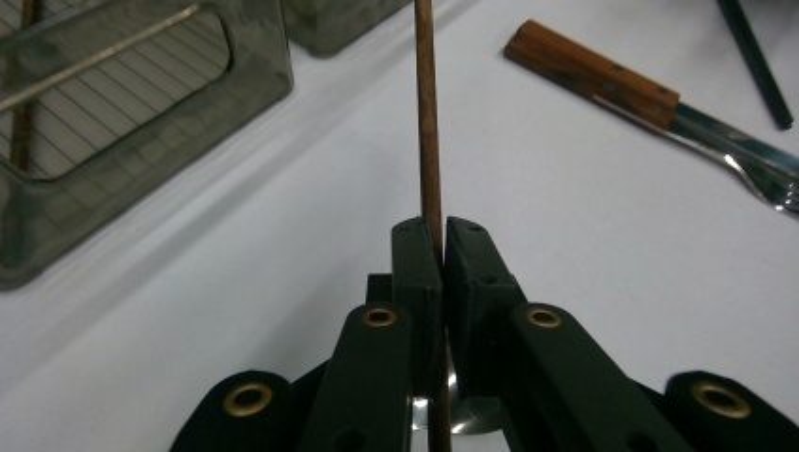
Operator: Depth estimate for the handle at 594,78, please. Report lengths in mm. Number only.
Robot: 225
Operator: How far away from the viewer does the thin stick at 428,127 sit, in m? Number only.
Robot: 0.119
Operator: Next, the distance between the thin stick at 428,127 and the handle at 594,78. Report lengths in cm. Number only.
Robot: 15.6
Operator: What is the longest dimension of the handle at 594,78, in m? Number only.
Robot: 0.097
